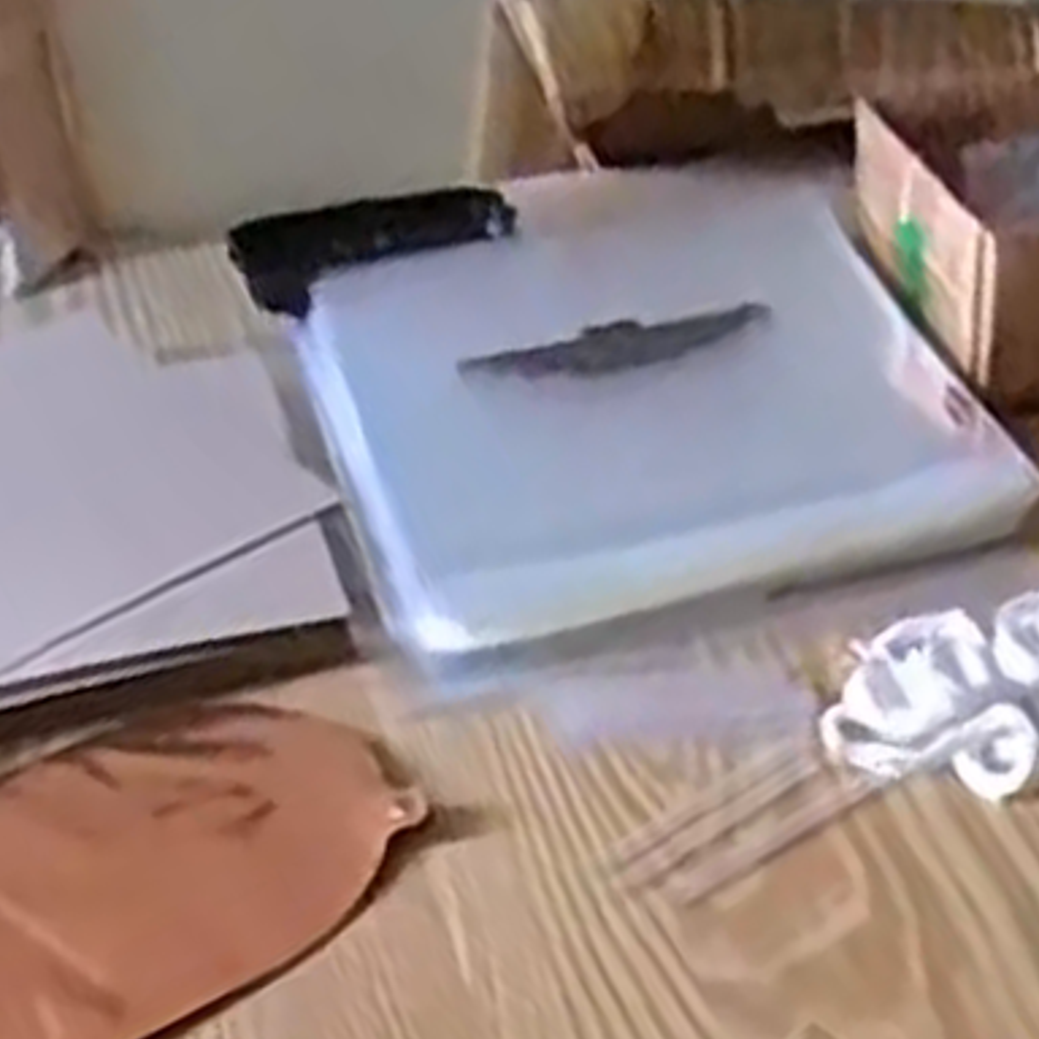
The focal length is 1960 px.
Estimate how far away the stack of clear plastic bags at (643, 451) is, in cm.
70.4
